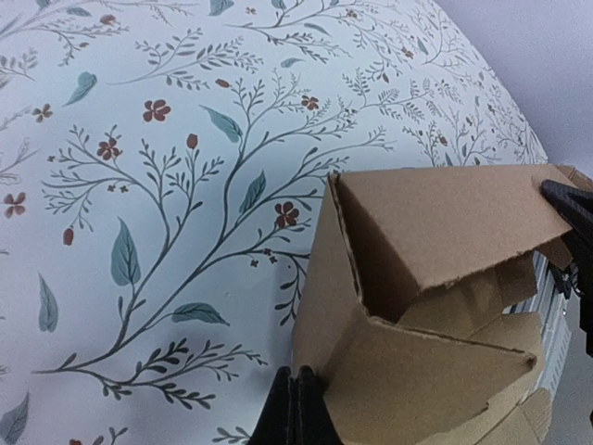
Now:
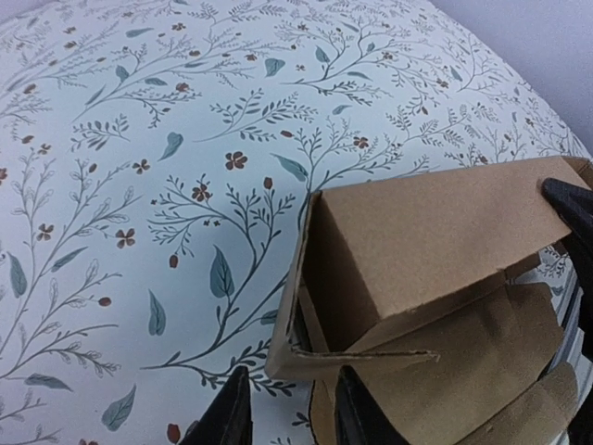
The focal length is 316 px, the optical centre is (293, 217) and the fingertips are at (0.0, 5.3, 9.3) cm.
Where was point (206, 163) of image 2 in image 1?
[119, 112]
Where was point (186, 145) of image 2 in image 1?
[99, 88]
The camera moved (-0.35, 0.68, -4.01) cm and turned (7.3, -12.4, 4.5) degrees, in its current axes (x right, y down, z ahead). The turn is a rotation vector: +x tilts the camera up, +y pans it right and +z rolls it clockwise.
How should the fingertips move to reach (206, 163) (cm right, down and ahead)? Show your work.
Match in image 1: (119, 112)
Lens distortion: too large to triangulate
Estimated depth ≈ 21.5 cm
Right of the camera ≈ -6.2 cm
Down from the camera ≈ -3.8 cm
From the fingertips = (right, down, depth) - fingertips = (-6.2, -3.8, 21.5) - (0.0, 5.3, 9.3) = (-6.2, -9.1, 12.2) cm
Between the fingers? no
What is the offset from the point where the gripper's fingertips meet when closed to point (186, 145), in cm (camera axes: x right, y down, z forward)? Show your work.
Match in image 1: (99, 88)
Lens distortion: too large to triangulate
Estimated depth ≈ 22.0 cm
Right of the camera ≈ -7.9 cm
Down from the camera ≈ -5.4 cm
From the fingertips = (right, down, depth) - fingertips = (-7.9, -5.4, 22.0) - (0.0, 5.3, 9.3) = (-7.9, -10.7, 12.7) cm
Between the fingers? no
